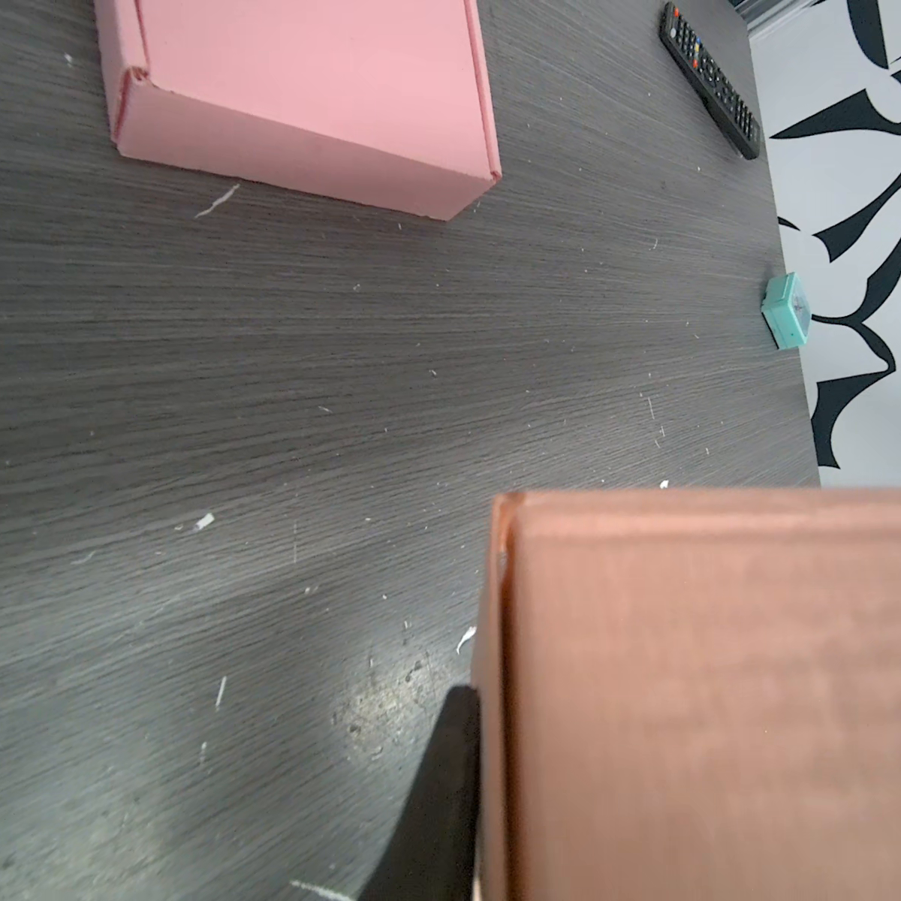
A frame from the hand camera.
The distance separating the pink box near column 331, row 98 from the fingertips is 20.2 centimeters.
